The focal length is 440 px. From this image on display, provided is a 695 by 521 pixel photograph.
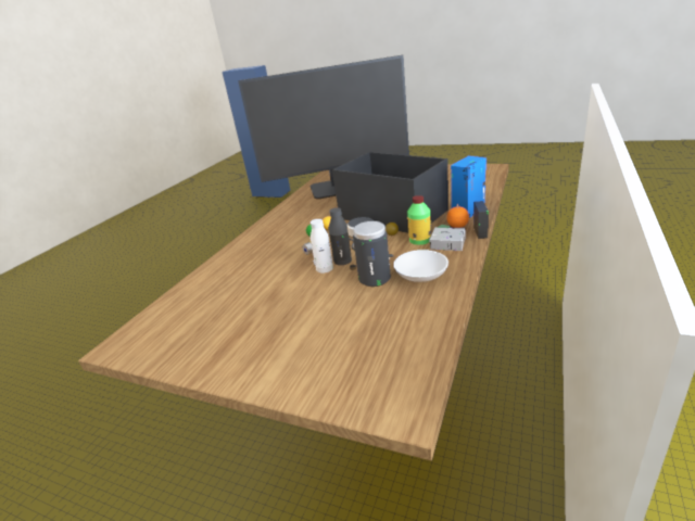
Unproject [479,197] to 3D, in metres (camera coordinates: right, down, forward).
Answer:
(0.409, -0.197, 1.358)

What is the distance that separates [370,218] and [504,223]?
1.666 meters

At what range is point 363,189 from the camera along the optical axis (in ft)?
4.417

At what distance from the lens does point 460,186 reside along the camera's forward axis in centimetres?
131.0

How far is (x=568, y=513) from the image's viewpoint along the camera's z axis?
112.4 cm

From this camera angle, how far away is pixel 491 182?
1583mm

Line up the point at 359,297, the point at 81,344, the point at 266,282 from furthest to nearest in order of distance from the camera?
the point at 81,344 → the point at 266,282 → the point at 359,297

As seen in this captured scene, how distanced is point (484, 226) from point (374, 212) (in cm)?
33.8

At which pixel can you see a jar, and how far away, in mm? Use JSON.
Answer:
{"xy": [371, 253], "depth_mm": 1026}

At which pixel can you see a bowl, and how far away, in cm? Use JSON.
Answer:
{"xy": [420, 265], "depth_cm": 113.0}

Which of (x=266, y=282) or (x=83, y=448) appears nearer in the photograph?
(x=266, y=282)

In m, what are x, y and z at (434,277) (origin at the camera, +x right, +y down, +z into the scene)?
(0.207, 0.040, 1.037)

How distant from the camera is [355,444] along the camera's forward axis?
1463 millimetres

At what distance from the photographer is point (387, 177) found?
49.88 inches

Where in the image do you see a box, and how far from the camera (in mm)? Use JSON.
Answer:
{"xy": [468, 182], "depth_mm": 1289}

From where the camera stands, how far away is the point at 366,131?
1655mm

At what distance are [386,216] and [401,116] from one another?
1.716ft

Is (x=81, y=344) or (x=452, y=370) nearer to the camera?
(x=452, y=370)

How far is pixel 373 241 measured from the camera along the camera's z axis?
1013mm

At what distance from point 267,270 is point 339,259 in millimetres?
205
